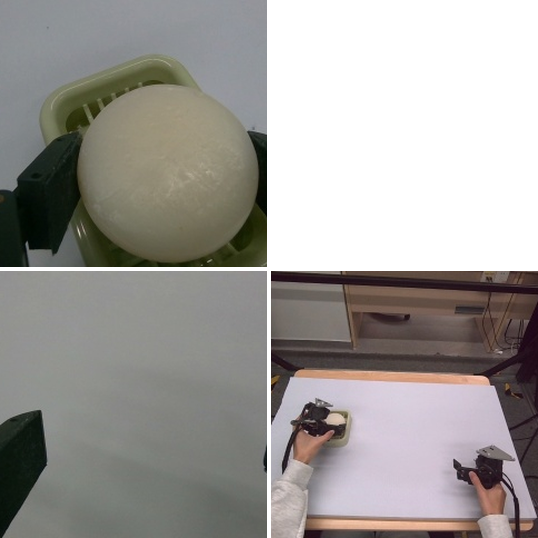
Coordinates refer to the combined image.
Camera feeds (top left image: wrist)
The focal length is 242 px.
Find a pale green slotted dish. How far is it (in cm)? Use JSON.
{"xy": [70, 104], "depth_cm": 13.5}
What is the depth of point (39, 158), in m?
0.078
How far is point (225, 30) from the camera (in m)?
0.190
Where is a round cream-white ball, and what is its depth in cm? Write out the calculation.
Location: (168, 171)
Opposite edges: (78, 173), (257, 173)
Span in pixels = 257 - 78 = 179 px
Physical span ~ 6.0 cm
Distance = focal length * physical span / span in pixels = 242 * 6.0 / 179 = 8.1 cm
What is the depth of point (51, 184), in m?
0.069
